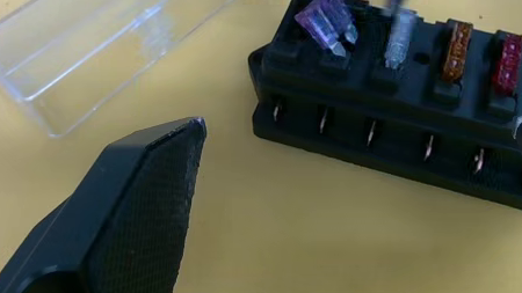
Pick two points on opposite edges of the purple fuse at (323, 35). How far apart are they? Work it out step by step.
Actual size ≈ 1.6 cm
Endpoints: (304, 8), (336, 55)
Size in the image = sqrt((336 - 304)^2 + (55 - 8)^2) = 57 px
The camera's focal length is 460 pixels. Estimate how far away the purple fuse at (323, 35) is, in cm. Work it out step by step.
Distance from the camera = focal length * actual size / size in the image = 460 * 1.6 / 57 = 12.9 cm
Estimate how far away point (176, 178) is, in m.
0.083
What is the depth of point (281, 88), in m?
0.138
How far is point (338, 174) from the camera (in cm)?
14.4
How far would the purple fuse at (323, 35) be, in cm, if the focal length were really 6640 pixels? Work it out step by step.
Distance from the camera = focal length * actual size / size in the image = 6640 * 1.6 / 57 = 186.4 cm
